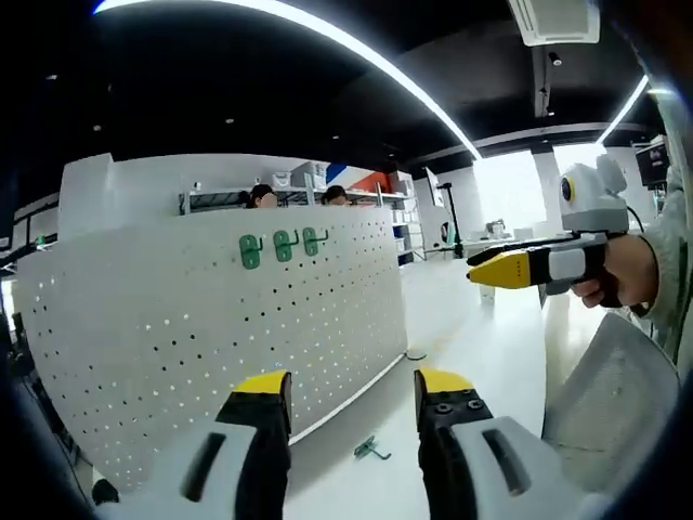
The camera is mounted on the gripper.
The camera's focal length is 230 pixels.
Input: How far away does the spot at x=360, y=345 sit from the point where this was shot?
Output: 0.42 m
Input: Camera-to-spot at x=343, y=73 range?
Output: 1.89 m
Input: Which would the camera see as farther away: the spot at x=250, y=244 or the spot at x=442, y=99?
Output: the spot at x=442, y=99
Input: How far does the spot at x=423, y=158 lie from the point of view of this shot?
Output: 4.82 m
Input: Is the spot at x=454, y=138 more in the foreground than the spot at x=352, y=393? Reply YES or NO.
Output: NO
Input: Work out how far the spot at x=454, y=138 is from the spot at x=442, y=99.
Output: 1.64 m
